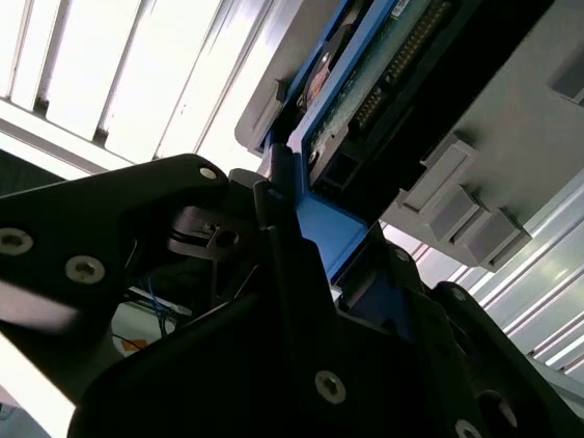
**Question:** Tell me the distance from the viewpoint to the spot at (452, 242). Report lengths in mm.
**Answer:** 275 mm.

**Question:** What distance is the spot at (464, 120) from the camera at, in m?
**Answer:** 0.252 m.

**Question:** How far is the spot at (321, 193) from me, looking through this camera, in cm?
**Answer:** 11.4 cm.

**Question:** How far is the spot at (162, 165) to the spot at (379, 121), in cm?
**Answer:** 5.5 cm.

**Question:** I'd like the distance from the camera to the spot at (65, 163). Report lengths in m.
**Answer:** 0.277 m.

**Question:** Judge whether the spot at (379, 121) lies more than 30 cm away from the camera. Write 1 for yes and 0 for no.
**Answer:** 0

